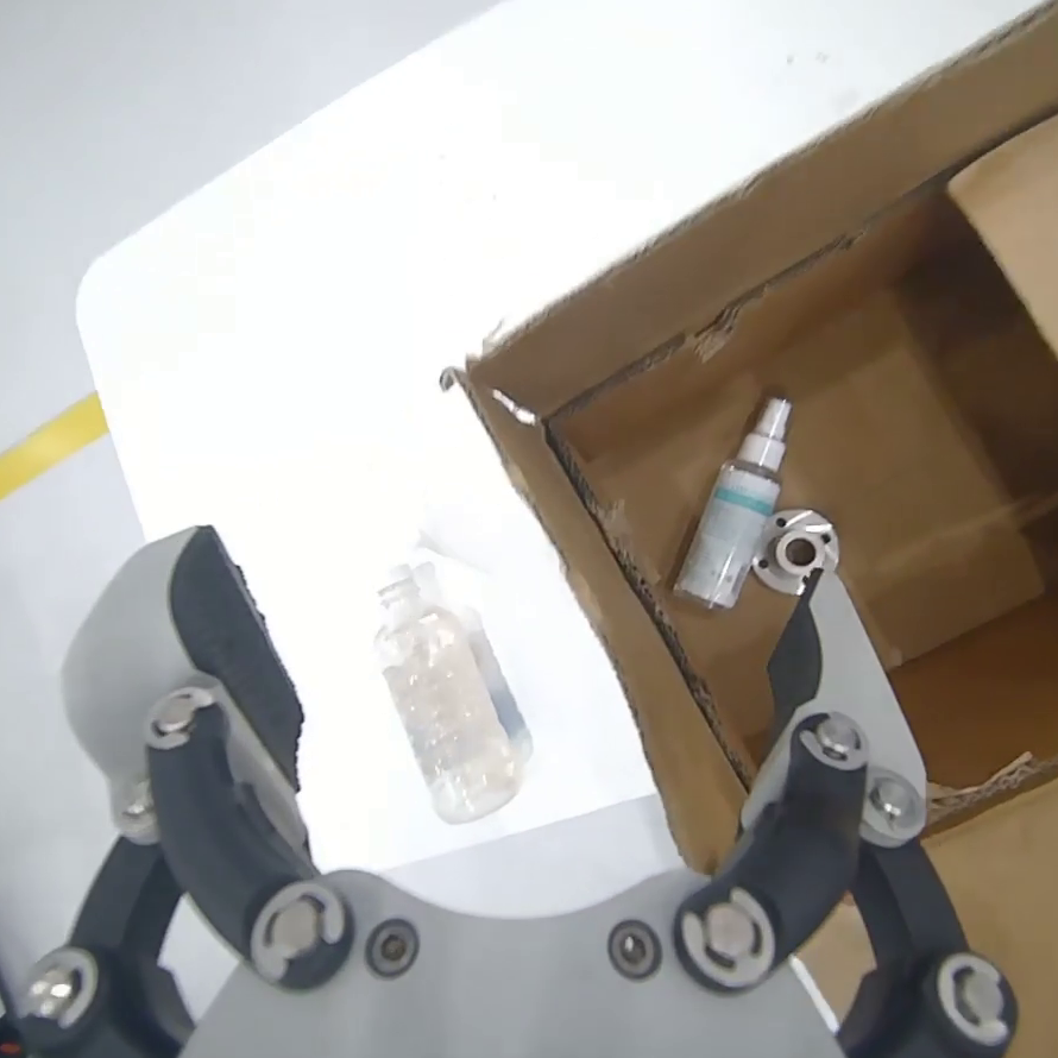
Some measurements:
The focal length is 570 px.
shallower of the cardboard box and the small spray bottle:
The cardboard box
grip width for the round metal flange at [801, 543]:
50 mm
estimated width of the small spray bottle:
39 mm
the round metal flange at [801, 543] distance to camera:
371 mm
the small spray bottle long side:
141 mm
